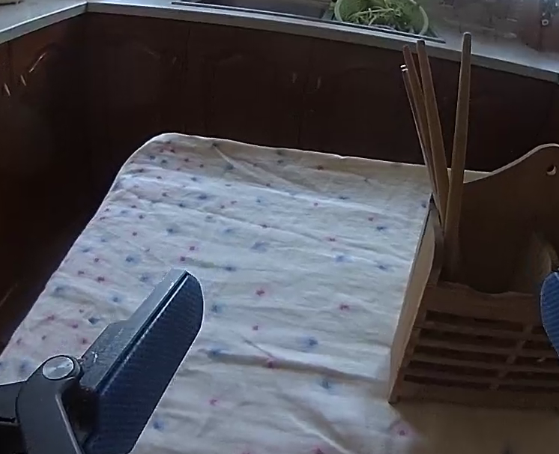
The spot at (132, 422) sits 8 cm from the camera.
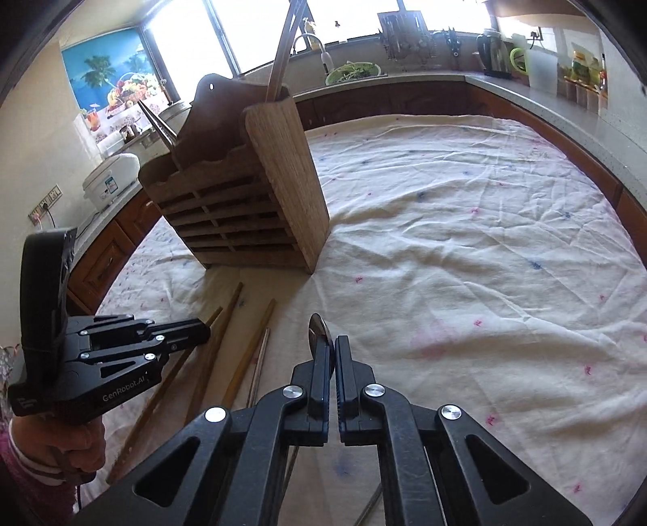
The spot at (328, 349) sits 11 cm from the camera.
